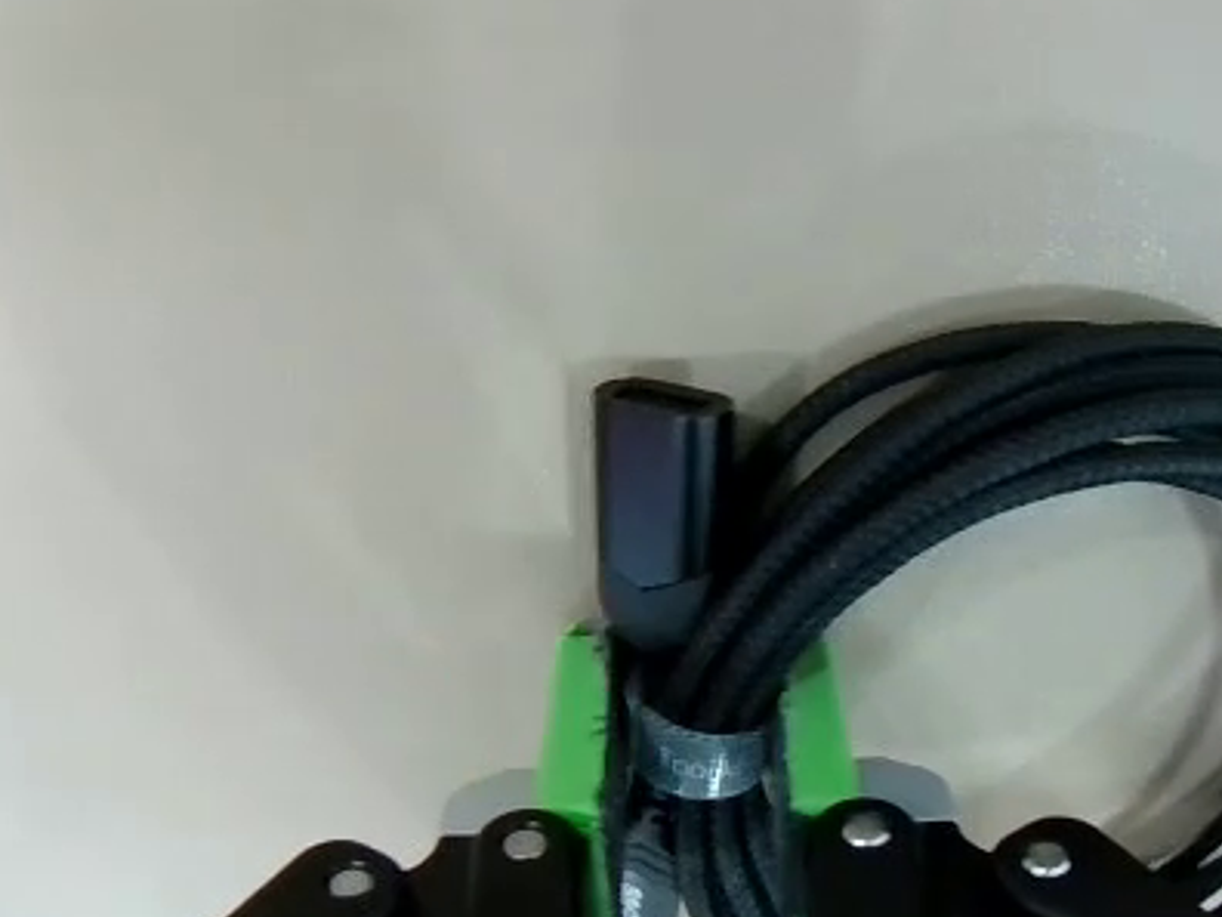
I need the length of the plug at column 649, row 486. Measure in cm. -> 3.2 cm
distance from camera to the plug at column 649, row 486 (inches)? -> 5.0 in
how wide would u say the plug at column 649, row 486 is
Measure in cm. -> 1.4 cm
